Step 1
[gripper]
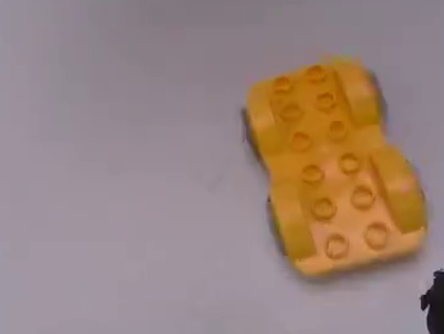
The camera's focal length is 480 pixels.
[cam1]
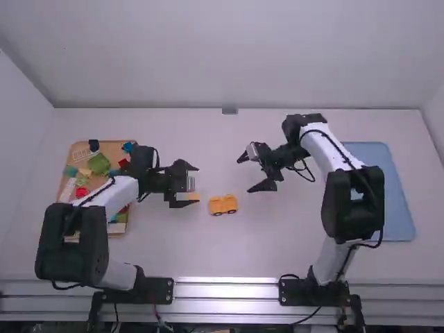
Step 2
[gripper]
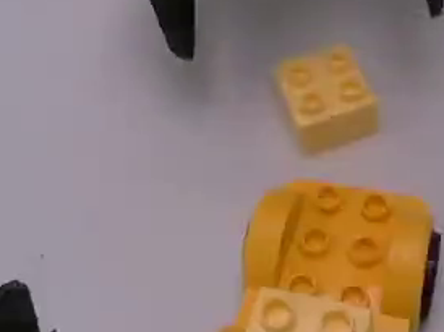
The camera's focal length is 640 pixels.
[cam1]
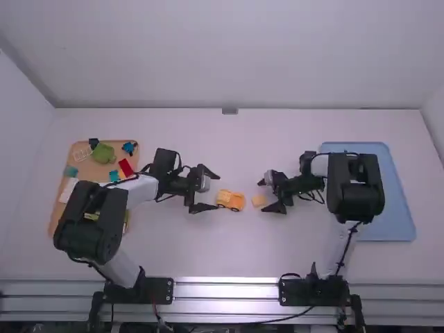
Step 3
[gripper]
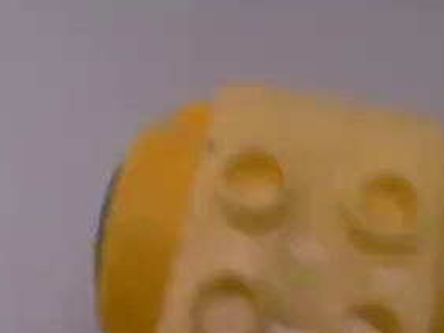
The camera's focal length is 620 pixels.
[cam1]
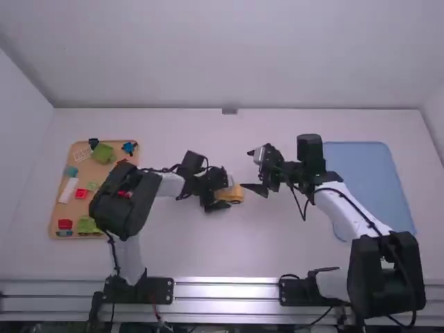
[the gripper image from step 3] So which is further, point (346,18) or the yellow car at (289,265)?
Point (346,18).
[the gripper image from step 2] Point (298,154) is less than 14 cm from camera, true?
Nope.
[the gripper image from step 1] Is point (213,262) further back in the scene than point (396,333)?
Yep.
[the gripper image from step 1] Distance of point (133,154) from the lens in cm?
26.0 cm.
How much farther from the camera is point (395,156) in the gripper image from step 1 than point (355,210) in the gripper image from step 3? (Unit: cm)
11.8 cm.
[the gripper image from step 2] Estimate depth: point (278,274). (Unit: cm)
19.8 cm.
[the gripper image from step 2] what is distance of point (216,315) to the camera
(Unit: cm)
22.2 cm.
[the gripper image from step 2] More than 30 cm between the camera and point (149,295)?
Nope.
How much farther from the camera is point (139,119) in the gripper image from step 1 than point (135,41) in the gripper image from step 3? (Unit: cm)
13.0 cm.
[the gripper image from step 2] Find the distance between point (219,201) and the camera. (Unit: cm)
24.8 cm.
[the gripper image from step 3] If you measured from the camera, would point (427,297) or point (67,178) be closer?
Point (427,297).
